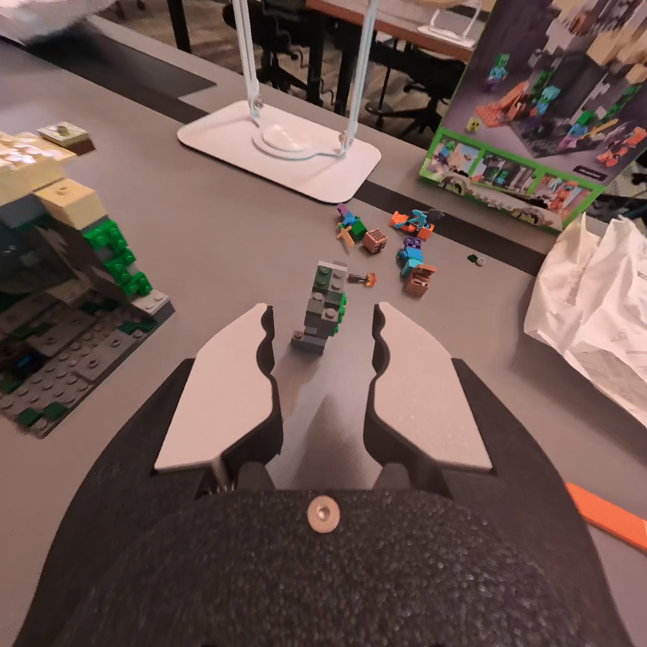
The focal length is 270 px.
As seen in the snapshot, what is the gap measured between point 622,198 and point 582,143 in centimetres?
218.8

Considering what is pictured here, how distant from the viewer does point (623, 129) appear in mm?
259

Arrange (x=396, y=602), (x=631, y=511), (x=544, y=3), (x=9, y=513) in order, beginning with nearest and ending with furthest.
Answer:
(x=396, y=602) < (x=9, y=513) < (x=631, y=511) < (x=544, y=3)

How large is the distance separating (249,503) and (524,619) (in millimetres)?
45

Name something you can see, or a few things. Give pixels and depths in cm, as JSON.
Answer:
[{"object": "small grey-green pillar", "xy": [325, 309], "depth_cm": 13.7}, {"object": "set box", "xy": [543, 122], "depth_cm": 27.8}]

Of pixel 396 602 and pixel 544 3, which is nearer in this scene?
pixel 396 602

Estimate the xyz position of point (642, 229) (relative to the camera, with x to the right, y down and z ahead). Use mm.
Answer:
(1853, -543, 1577)

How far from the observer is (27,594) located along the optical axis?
11.5 centimetres

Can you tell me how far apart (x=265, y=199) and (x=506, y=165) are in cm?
27.8

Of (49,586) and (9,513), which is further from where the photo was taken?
(9,513)

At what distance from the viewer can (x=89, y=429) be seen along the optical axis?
151mm

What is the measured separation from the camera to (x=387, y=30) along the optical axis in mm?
1120

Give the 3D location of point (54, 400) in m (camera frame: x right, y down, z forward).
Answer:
(-0.152, 0.043, 0.153)

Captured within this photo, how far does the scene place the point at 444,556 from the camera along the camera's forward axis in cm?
4.4

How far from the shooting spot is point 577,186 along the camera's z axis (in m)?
0.30

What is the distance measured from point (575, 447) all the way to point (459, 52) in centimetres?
148.7

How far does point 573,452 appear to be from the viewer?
0.19 m

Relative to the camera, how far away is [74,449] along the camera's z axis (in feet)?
0.47
